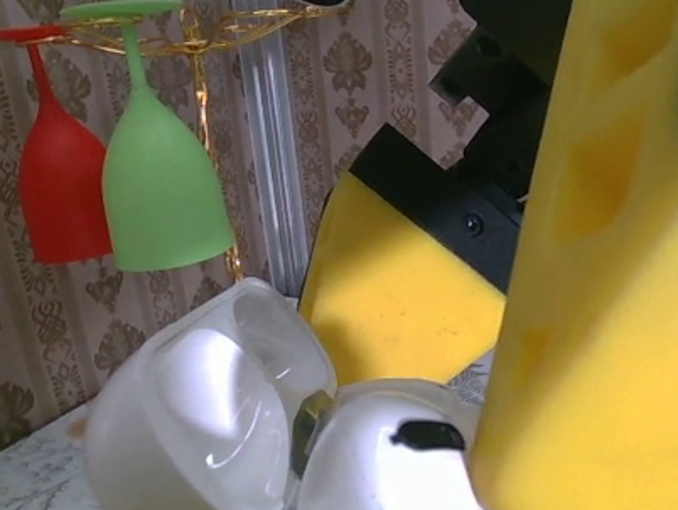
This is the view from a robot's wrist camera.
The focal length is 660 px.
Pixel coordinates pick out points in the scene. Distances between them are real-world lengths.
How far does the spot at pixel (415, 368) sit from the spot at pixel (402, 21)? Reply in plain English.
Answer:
Straight line: 677 mm.
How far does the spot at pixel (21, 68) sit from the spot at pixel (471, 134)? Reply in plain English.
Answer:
Straight line: 462 mm.
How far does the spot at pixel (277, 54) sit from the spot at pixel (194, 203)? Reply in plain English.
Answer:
Straight line: 455 mm.
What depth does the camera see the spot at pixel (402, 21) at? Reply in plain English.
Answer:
Approximately 761 mm.
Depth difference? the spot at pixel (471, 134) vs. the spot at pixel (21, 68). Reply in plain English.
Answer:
It's 151 mm farther away.
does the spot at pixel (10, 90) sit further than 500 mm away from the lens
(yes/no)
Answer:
yes
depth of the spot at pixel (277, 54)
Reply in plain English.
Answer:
About 850 mm.
